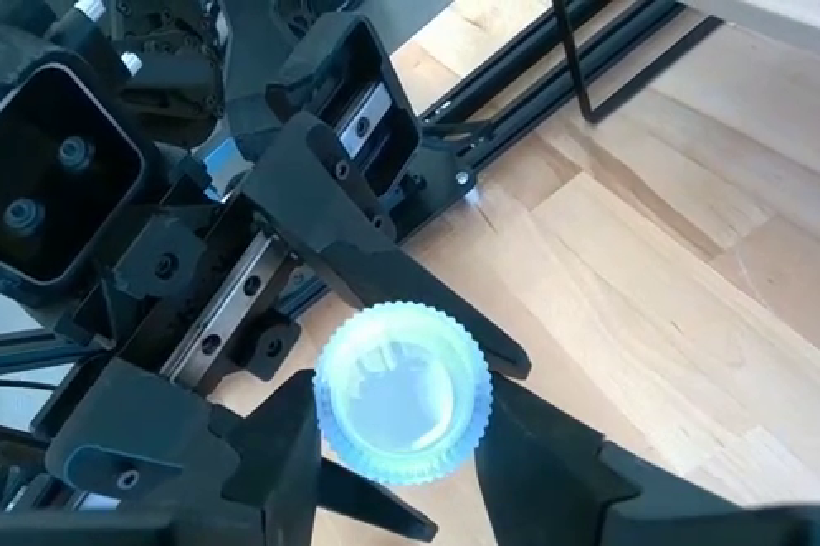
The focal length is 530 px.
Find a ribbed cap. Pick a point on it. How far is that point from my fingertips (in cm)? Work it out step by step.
Where the fingertips would meet: pixel (402, 383), depth ~ 10.9 cm
Ribbed cap: pixel (404, 394), depth ~ 8.9 cm
Ahead = object depth - fingertip depth = 8.9 - 10.9 = -2.0 cm
Right of the fingertips ~ -0.2 cm
Down from the fingertips ~ -0.1 cm
Straight-line distance = sqrt(ahead**2 + right**2 + down**2) = sqrt((-2.0)**2 + (-0.2)**2 + (-0.1)**2) = 2.0 cm
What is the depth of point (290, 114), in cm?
15.6
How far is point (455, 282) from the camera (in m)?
0.389
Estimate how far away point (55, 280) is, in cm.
13.4
